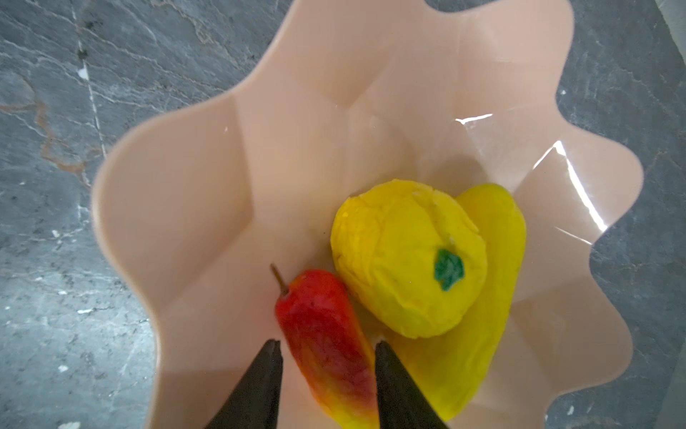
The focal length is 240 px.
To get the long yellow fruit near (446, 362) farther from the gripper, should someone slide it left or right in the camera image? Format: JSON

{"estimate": "right"}

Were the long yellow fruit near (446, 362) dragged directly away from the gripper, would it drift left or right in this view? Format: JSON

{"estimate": "right"}

